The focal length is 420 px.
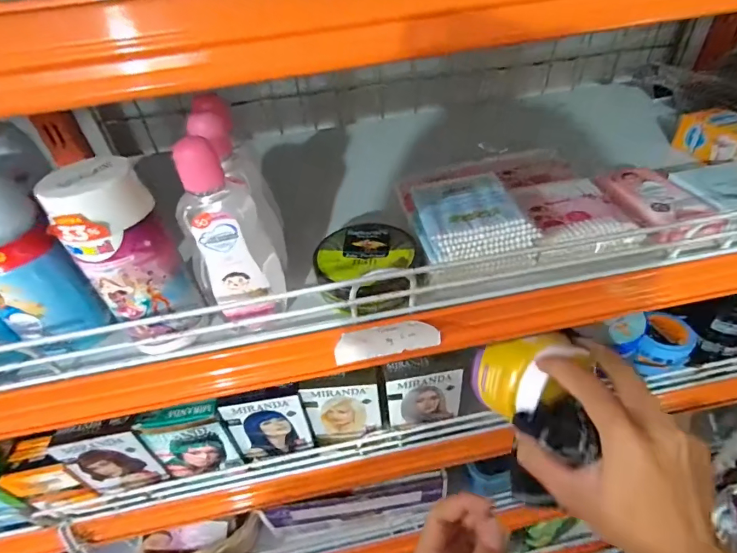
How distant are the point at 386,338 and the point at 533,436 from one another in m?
0.13

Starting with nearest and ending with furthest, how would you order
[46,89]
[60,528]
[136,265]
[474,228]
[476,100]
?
[46,89] → [136,265] → [474,228] → [60,528] → [476,100]

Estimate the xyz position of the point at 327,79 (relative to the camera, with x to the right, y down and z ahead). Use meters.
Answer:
(-0.056, -0.270, 0.575)

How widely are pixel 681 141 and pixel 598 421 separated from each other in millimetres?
311

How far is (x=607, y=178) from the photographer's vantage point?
359 mm

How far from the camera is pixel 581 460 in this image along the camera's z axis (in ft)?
0.93

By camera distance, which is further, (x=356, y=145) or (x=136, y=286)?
(x=356, y=145)

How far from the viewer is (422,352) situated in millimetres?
307

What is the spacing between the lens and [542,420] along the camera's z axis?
1.023 feet

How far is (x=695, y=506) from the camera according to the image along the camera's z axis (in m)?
0.27

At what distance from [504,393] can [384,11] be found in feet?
0.90

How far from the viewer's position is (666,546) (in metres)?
0.26

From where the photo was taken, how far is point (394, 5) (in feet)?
0.54

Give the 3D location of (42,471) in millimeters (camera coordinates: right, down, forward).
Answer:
(-271, 162, 349)

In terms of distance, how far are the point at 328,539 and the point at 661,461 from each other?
1.400ft

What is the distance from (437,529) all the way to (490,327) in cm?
16.0

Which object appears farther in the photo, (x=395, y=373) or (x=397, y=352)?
(x=395, y=373)

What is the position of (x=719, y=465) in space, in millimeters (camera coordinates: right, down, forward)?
(437, 235, 522)

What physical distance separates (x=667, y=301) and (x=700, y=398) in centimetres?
23.3

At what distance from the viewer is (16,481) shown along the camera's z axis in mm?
351

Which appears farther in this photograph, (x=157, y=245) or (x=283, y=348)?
(x=283, y=348)

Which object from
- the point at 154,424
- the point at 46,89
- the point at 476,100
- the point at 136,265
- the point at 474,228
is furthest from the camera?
the point at 476,100

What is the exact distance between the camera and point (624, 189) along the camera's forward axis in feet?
1.14
